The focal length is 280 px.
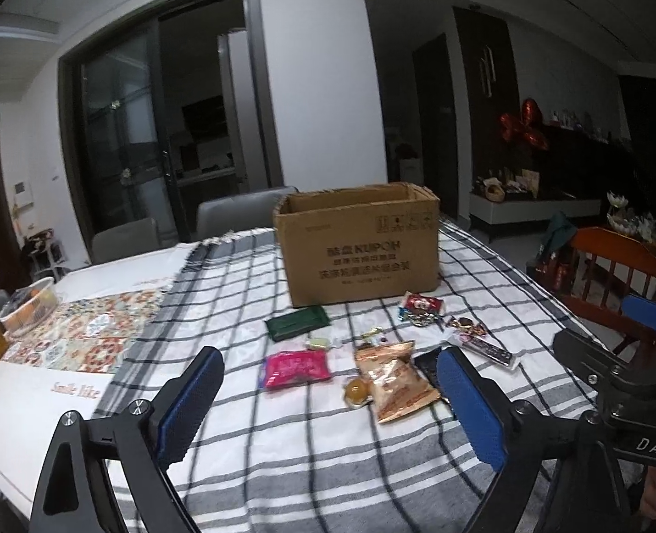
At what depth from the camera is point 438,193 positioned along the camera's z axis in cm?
323.4

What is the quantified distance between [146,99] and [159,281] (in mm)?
1481

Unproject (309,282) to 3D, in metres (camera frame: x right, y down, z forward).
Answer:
(-0.028, 0.023, 0.418)

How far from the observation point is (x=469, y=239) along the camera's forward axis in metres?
0.601

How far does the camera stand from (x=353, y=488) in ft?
0.596

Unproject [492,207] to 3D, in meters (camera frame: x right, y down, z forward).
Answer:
(1.408, -0.510, 2.084)

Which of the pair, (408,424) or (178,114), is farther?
(178,114)

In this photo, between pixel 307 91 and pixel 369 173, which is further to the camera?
pixel 369 173

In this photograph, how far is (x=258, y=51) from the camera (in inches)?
47.09

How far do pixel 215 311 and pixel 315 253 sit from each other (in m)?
0.215

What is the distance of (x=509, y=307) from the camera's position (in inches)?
14.28

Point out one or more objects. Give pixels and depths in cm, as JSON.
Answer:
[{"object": "open-topped cardboard box", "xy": [361, 253], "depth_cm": 39.8}, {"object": "orange crisp bag", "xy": [396, 381], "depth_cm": 25.4}, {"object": "dark green packet", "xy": [297, 322], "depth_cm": 39.2}, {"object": "patterned runner", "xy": [91, 331], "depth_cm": 43.3}, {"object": "red sweet packet", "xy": [421, 303], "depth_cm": 38.4}, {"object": "pink packet", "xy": [296, 368], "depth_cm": 29.5}]

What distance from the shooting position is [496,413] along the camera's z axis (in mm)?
64

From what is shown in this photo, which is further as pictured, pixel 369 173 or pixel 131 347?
pixel 369 173

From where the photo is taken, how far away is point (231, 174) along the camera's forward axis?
3.261m

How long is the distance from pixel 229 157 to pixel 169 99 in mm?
1266

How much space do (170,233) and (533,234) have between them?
3235mm

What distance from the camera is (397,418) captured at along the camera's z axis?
0.243 m
